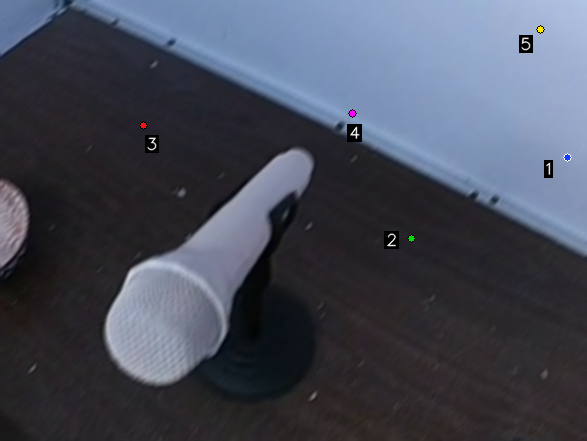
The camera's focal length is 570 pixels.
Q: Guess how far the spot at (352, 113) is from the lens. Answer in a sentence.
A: The depth is 67.9 centimeters.
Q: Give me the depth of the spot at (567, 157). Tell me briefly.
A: Maybe 55.4 centimeters.
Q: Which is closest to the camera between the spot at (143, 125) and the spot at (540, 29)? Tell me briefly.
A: The spot at (540, 29).
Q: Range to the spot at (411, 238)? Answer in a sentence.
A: I'd say 59.0 centimeters.
